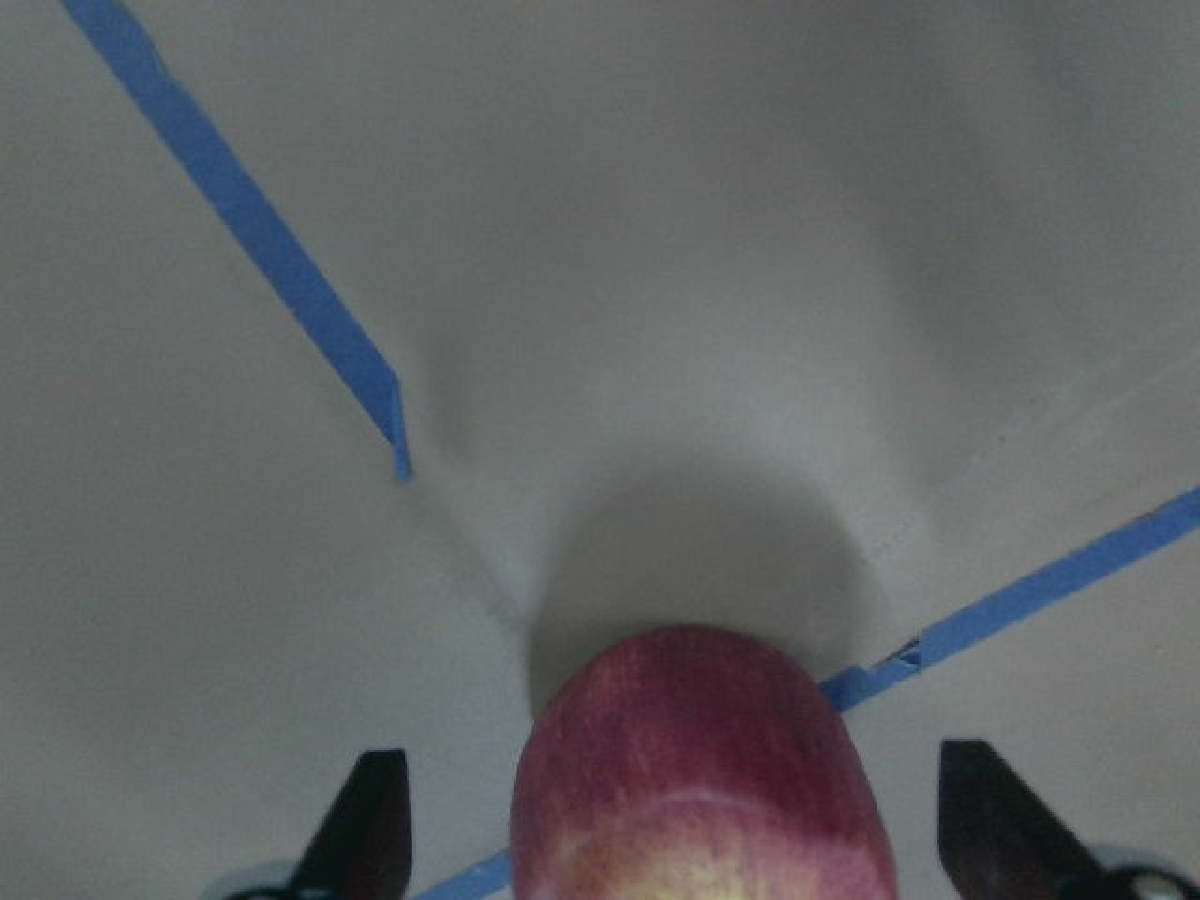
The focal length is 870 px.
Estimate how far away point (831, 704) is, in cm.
20.2
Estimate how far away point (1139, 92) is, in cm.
16.0
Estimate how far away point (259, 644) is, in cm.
19.8
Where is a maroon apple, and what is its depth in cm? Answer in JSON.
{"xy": [689, 769], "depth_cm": 15.6}
